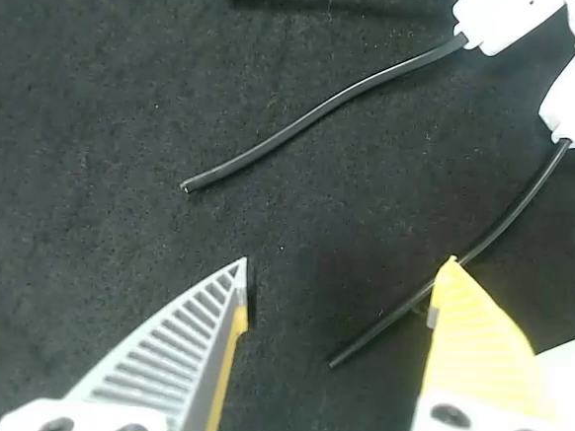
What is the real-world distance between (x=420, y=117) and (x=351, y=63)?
0.118ft

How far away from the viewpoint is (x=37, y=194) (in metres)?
0.166

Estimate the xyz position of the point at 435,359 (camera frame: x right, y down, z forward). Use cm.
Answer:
(3.1, 3.0, 9.5)

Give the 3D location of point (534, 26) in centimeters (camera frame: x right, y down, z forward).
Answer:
(9.8, -7.5, 17.8)

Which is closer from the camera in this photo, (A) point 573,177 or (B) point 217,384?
(B) point 217,384

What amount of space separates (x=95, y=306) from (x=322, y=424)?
96mm

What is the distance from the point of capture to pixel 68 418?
71 millimetres

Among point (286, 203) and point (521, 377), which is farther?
point (286, 203)

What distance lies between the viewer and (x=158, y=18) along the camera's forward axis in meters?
0.174

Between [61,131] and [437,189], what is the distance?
0.487ft

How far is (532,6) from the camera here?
17.2 cm

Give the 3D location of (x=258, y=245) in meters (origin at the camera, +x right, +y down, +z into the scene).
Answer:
(-0.011, 0.012, 0.174)

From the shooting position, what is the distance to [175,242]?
0.171 metres

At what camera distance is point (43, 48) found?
168 mm

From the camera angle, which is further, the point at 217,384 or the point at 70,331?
the point at 70,331

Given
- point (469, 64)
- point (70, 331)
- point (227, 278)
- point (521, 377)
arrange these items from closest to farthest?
point (521, 377)
point (227, 278)
point (70, 331)
point (469, 64)

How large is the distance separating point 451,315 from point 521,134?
0.117m

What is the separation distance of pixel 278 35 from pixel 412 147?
0.233 feet

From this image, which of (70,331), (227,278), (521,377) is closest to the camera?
(521,377)

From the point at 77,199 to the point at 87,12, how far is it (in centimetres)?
7.3

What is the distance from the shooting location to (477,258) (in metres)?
0.185

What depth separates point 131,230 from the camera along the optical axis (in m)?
0.169

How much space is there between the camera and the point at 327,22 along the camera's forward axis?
0.182 meters
